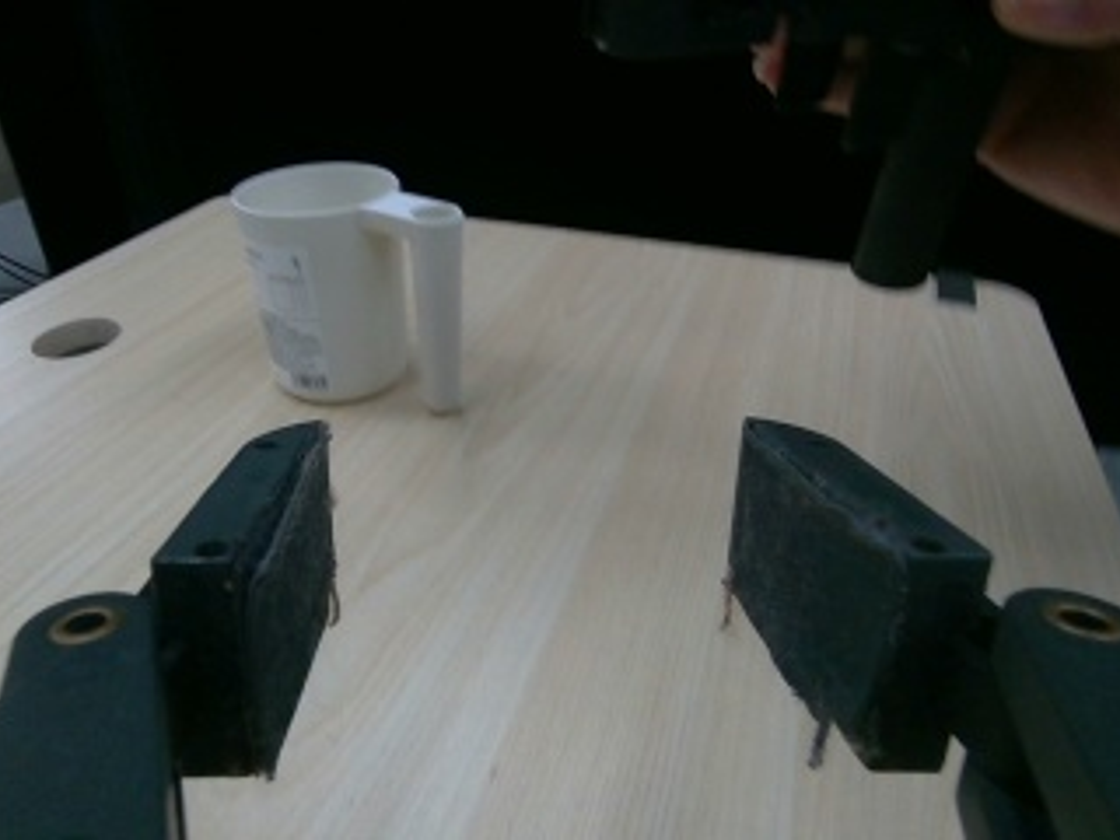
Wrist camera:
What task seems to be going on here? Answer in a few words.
Testing or demonstrating a gripper
Need depth of the mug located at (320, 278) from the camera.
Roughly 33.0 cm.
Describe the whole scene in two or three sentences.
Two dark gripper jaws with worn, fuzzy inner pads are held open above a pale wood-grain table. A white plastic cup with a long handle and a printed label stands towards the back left, near a round hole in the tabletop. At the upper right, part of a hand is visible with a dark device, and the background is mostly black.
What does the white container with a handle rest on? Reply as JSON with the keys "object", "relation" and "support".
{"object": "white container with a handle", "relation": "on", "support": "light wooden table"}
Tell me the width of the mug located at (320, 278) in the real world.
I'd put it at 9.2 cm.
